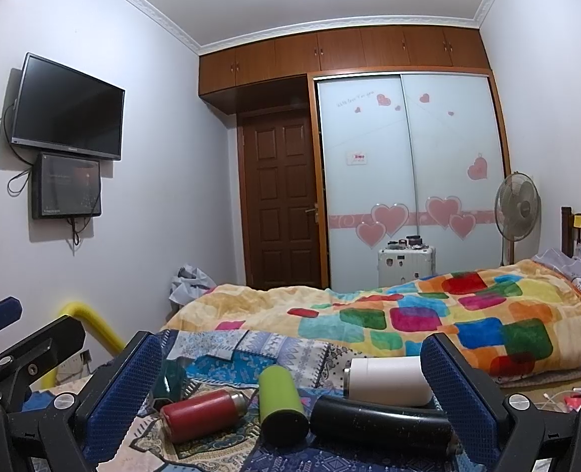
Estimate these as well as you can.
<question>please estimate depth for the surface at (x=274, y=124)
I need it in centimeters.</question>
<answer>about 305.6 cm</answer>
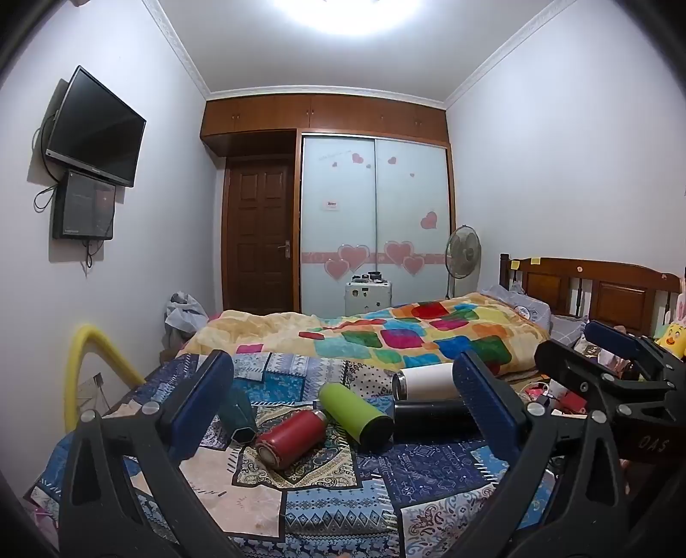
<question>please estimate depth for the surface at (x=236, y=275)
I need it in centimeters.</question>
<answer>about 286.7 cm</answer>
